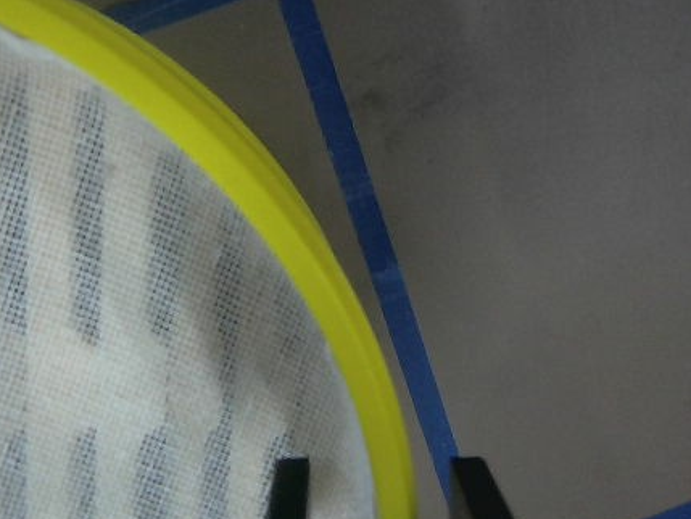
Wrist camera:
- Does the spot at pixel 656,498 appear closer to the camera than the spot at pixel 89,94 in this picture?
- No
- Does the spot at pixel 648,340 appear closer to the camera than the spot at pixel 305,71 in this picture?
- No
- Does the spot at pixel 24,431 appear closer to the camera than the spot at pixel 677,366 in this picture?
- Yes
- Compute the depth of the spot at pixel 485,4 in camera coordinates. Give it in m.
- About 0.231 meters
